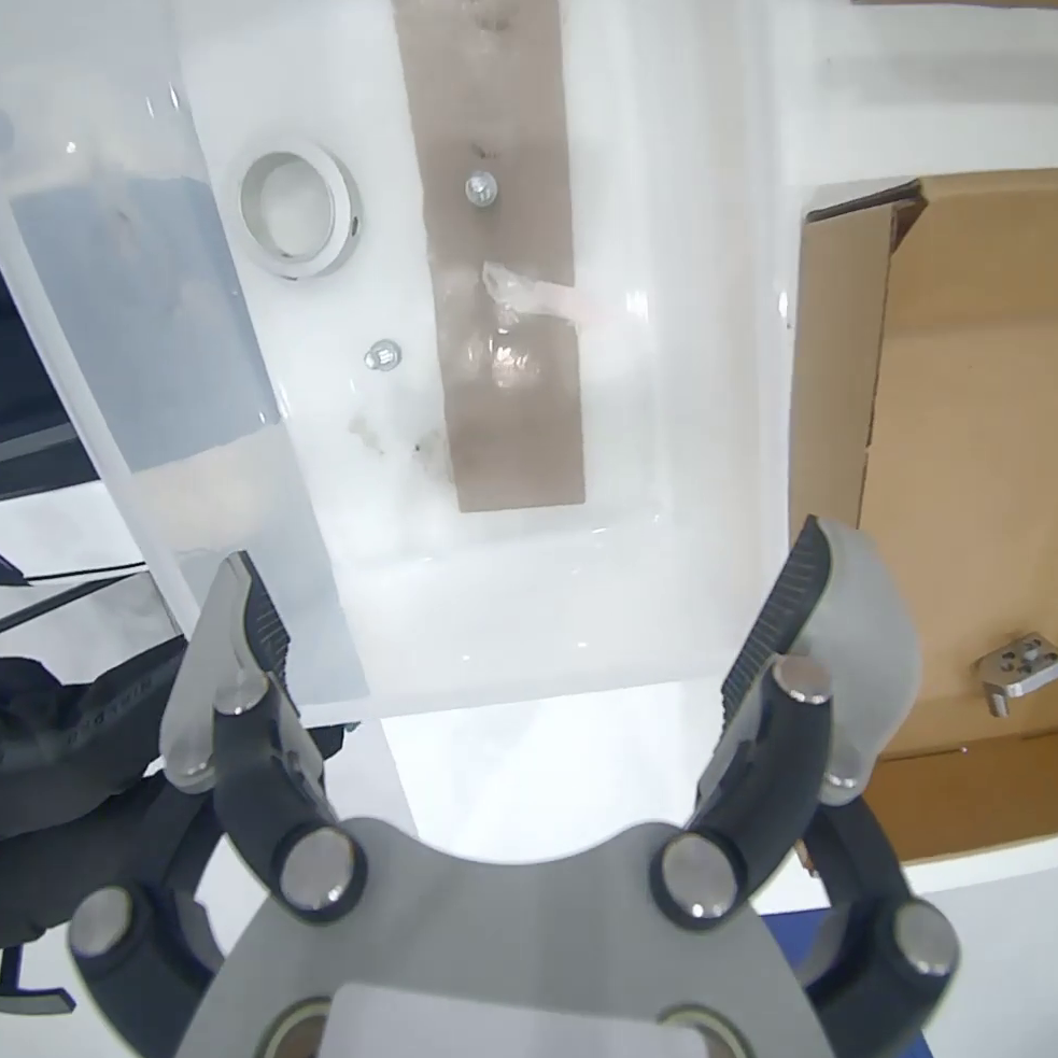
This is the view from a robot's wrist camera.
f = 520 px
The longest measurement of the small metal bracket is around 45 mm.
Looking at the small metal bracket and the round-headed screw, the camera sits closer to the round-headed screw.
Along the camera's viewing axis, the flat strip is 234 mm out.
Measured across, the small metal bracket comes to 28 mm.
